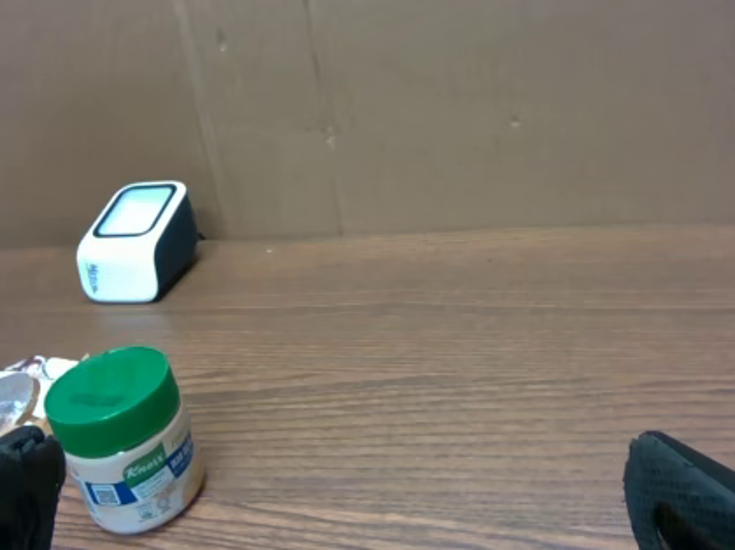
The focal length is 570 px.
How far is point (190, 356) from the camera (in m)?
0.47
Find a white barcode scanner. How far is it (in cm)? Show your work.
Location: (135, 254)
Endpoints: (81, 241), (195, 241)
Size in the image = 195 - 81 = 114 px
True size ≈ 11.5 cm
Distance from the camera = focal length · true size / size in the image = 570 · 11.5 / 114 = 57.5 cm
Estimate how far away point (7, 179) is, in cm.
75.0
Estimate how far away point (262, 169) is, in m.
0.66
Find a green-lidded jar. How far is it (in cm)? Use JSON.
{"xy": [116, 412], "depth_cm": 28.3}
